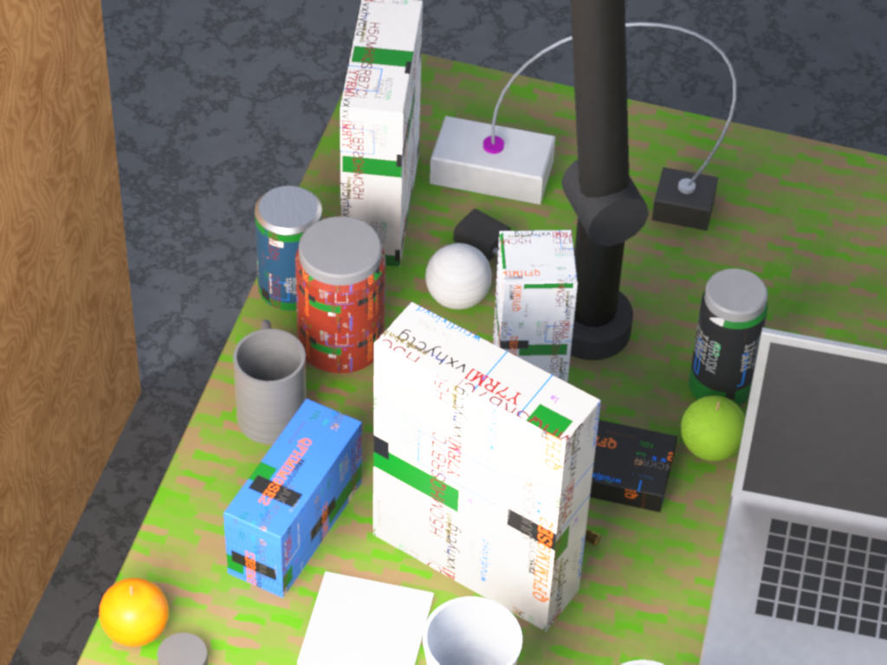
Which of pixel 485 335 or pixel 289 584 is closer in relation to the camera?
pixel 289 584

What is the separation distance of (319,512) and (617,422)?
32.9 cm

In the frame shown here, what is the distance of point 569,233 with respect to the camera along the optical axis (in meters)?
2.316

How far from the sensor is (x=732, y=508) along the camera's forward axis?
2382 mm

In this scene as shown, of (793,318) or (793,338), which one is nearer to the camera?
(793,338)

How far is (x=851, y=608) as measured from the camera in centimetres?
230.9

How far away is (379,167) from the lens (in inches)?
97.70

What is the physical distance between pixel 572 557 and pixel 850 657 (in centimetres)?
26.9

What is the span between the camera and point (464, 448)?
2180 millimetres

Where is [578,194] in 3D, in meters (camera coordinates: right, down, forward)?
(0.127, -0.131, 2.373)

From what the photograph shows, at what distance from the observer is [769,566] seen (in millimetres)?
2339

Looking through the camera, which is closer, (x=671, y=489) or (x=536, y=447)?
(x=536, y=447)

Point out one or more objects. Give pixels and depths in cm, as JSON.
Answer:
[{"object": "charger", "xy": [480, 233], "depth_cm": 258.9}, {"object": "jar", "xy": [339, 293], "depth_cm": 239.6}]

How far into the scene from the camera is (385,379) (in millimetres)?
2182

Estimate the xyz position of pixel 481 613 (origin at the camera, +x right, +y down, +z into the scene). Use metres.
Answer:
(0.033, 0.247, 2.207)

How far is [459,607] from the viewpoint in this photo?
2.201 meters

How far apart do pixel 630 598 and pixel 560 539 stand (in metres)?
0.156

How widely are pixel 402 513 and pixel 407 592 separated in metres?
0.074
